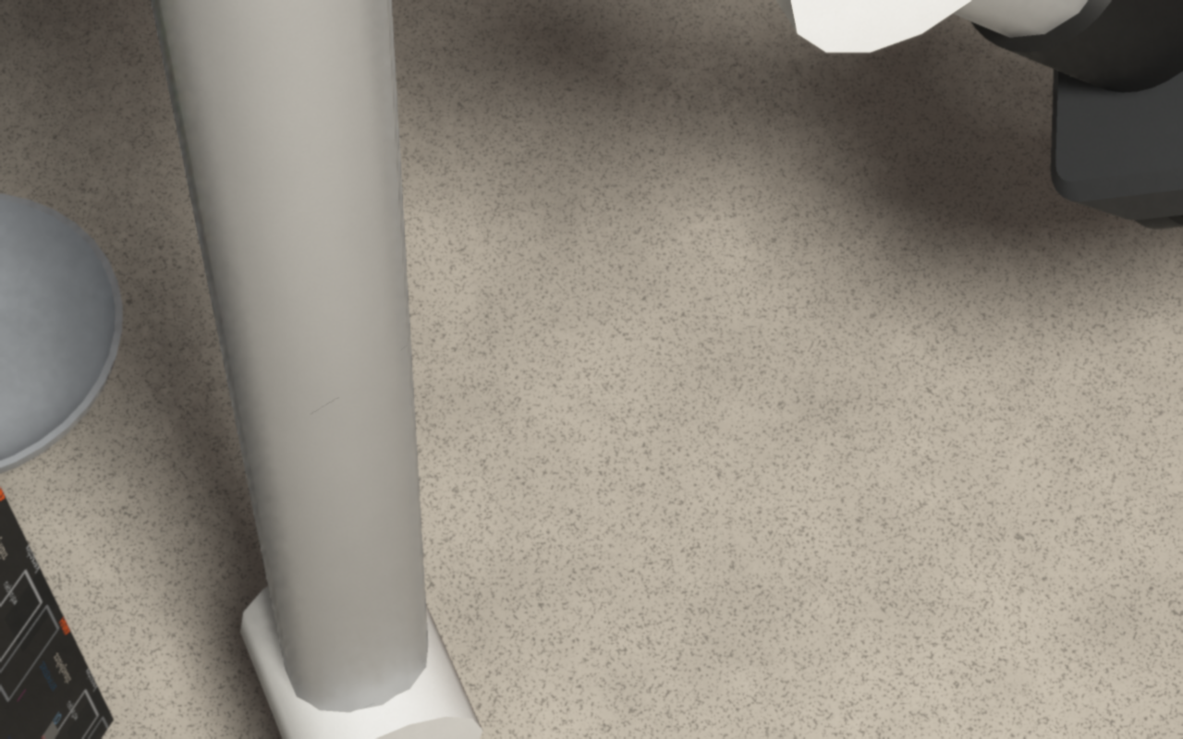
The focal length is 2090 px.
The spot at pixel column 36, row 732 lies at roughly 0.733 metres from the camera.
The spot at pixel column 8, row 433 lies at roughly 0.856 metres from the camera.
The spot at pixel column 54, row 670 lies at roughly 0.726 metres from the camera.
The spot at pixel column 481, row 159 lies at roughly 0.936 metres from the camera.
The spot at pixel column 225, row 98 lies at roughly 0.362 metres from the camera.
